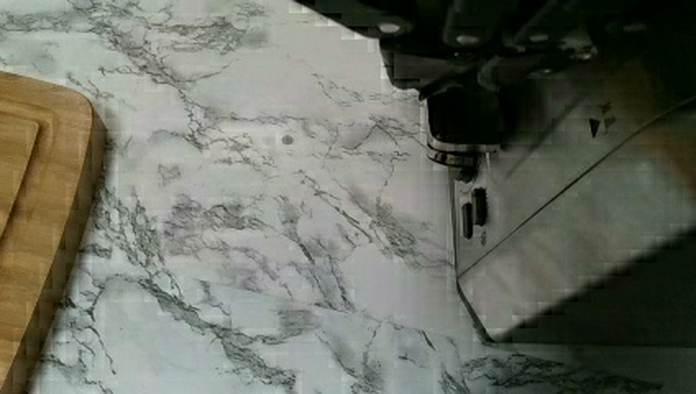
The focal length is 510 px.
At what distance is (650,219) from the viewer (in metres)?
0.12

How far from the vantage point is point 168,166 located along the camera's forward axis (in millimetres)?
270

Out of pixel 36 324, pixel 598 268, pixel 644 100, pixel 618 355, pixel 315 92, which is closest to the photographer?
pixel 644 100

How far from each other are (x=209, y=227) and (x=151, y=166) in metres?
0.05

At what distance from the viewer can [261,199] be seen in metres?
0.27

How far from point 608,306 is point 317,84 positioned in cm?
19.9

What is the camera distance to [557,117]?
0.15 m

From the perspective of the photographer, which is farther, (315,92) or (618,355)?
(315,92)

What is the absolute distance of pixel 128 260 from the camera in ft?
0.81

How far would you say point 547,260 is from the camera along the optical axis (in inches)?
6.41

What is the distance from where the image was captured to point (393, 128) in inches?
11.60

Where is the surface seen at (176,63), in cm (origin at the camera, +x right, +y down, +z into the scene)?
(-10.5, -7.5, 29.8)

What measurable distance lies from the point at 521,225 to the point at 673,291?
0.155 feet

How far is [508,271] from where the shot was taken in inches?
7.38

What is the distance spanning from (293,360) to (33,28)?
245 millimetres

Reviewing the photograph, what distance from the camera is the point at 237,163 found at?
27.5 cm

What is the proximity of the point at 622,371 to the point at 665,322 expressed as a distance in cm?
7.2

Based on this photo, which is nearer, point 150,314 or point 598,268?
point 598,268

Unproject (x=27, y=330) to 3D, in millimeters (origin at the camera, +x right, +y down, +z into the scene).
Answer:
(-138, 59, 213)

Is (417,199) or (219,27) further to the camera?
(219,27)

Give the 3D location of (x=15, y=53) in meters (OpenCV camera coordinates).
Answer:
(-0.195, -0.079, 0.290)

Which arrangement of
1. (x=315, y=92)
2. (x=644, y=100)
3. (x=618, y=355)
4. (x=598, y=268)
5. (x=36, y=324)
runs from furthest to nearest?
(x=315, y=92) > (x=618, y=355) > (x=36, y=324) > (x=598, y=268) > (x=644, y=100)

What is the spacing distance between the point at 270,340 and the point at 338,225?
67 millimetres
